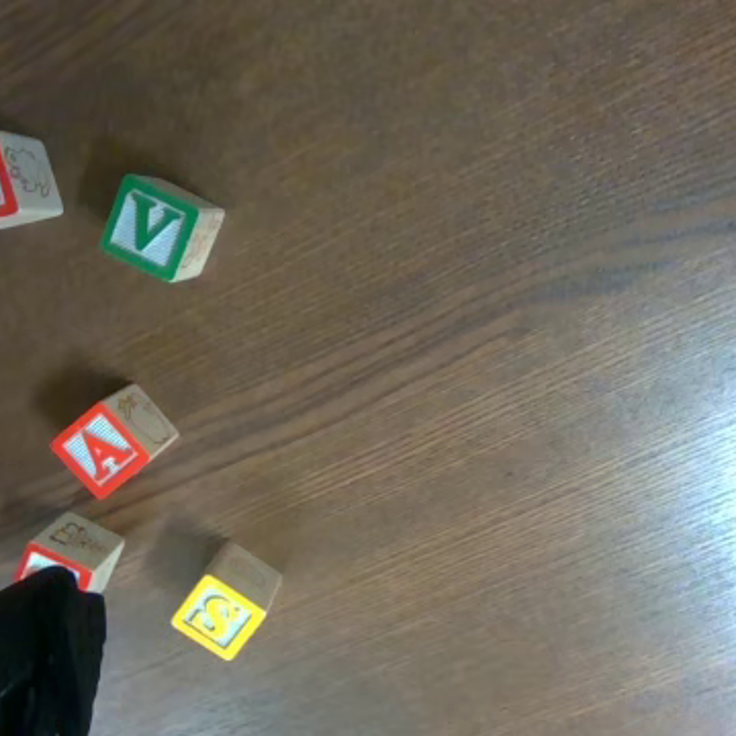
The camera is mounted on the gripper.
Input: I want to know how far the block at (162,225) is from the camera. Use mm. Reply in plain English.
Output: Depth: 239 millimetres.
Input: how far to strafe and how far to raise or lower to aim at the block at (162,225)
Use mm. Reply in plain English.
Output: Slide 90 millimetres left and 18 millimetres up.
